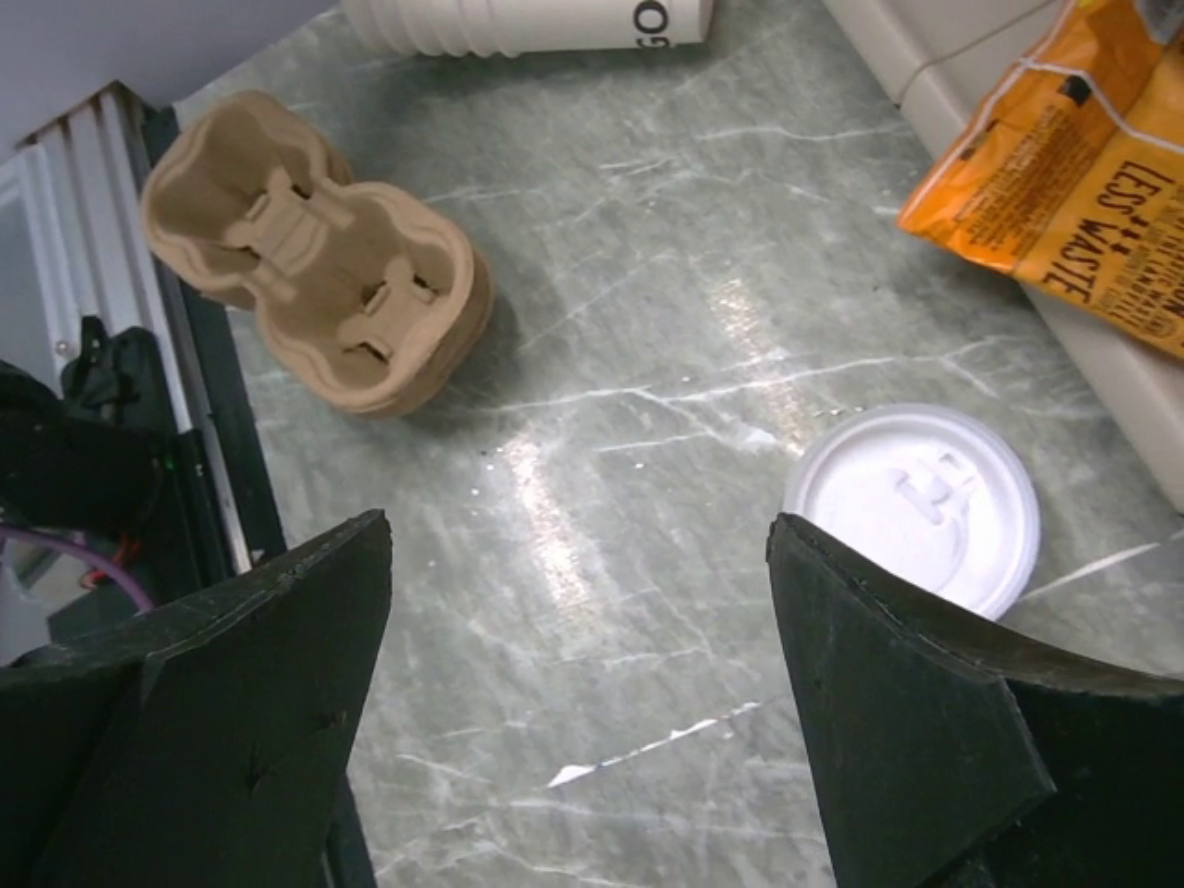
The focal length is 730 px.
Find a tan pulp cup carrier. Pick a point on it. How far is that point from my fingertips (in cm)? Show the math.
Where the fingertips would meet: pixel (579, 530), depth ≈ 14.9 cm
Tan pulp cup carrier: pixel (367, 291), depth ≈ 39.3 cm
Forward = object depth − fingertip depth = 39.3 − 14.9 = 24.4 cm
Right of the fingertips ≈ -12.4 cm
Down from the fingertips ≈ -9.9 cm
Distance = √(forward² + right² + down²) = √(24.4² + (-12.4)² + (-9.9)²) = 29.1 cm
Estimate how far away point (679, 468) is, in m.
0.362
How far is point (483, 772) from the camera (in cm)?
35.7
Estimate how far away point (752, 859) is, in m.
0.318
